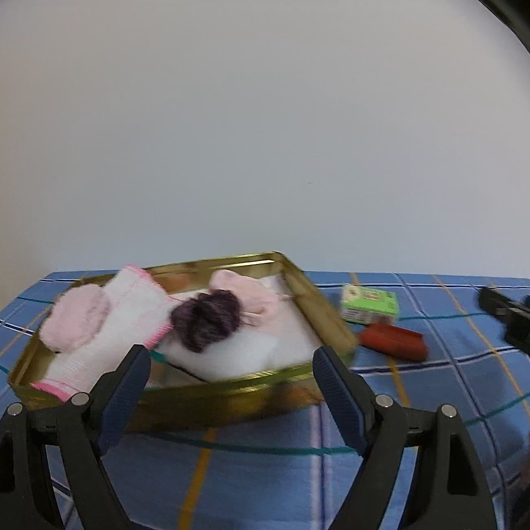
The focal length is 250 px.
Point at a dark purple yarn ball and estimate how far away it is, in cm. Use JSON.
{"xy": [206, 316], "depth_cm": 18.0}
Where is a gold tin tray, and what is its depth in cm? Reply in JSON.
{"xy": [326, 314], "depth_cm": 20.3}
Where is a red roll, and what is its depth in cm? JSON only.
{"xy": [393, 343], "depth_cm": 18.4}
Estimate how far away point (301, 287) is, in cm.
25.7
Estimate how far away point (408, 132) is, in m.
0.233
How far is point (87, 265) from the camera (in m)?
0.436
